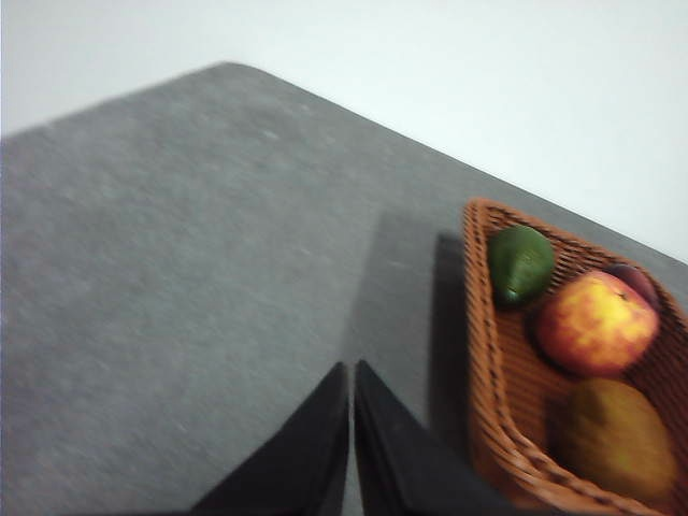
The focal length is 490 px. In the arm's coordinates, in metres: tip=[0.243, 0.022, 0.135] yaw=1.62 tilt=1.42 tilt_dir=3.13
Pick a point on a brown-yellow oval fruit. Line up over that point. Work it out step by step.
Brown-yellow oval fruit: pixel (615, 445)
Spot straight below the gripper: below the picture
Gap right in the picture ~ 0.168 m
Gap up in the picture ~ 0.078 m
Picture right, in the arm's axes = (cos(yaw), sin(yaw)) = (cos(1.62), sin(1.62)) = (-0.049, 0.999)
Picture up, in the arm's axes = (-sin(yaw), cos(yaw)) = (-0.999, -0.049)
Move = gap right * picture right + gap up * picture up = 0.168 * (-0.049, 0.999) + 0.078 * (-0.999, -0.049) = (-0.086, 0.164) m
Goal = tip + move = (0.243, 0.022) + (-0.086, 0.164) = (0.157, 0.186) m
Length of the move = sqrt((-0.086)**2 + 0.164**2) = 0.185 m
Already lined up (within 0.02 m)? 0.185 >= 0.02, so no
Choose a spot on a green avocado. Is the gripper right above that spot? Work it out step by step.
Green avocado: pixel (519, 253)
Spot straight below the gripper: below the picture
Gap right in the picture ~ 0.154 m
Gap up in the picture ~ 0.234 m
Picture right, in the arm's axes = (cos(yaw), sin(yaw)) = (cos(1.62), sin(1.62)) = (-0.049, 0.999)
Picture up, in the arm's axes = (-sin(yaw), cos(yaw)) = (-0.999, -0.049)
Move = gap right * picture right + gap up * picture up = 0.154 * (-0.049, 0.999) + 0.234 * (-0.999, -0.049) = (-0.241, 0.142) m
Goal = tip + move = (0.243, 0.022) + (-0.241, 0.142) = (0.002, 0.164) m
Length of the move = sqrt((-0.241)**2 + 0.142**2) = 0.280 m
Lined up (within 0.02 m)? 0.280 >= 0.02, so no
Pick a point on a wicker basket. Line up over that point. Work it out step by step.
Wicker basket: pixel (517, 387)
Spot straight below the gripper: below the picture
Gap right in the picture ~ 0.153 m
Gap up in the picture ~ 0.145 m
Picture right, in the arm's axes = (cos(yaw), sin(yaw)) = (cos(1.62), sin(1.62)) = (-0.049, 0.999)
Picture up, in the arm's axes = (-sin(yaw), cos(yaw)) = (-0.999, -0.049)
Move = gap right * picture right + gap up * picture up = 0.153 * (-0.049, 0.999) + 0.145 * (-0.999, -0.049) = (-0.152, 0.146) m
Goal = tip + move = (0.243, 0.022) + (-0.152, 0.146) = (0.091, 0.168) m
Length of the move = sqrt((-0.152)**2 + 0.146**2) = 0.211 m
Already lined up (within 0.02 m)? 0.211 >= 0.02, so no
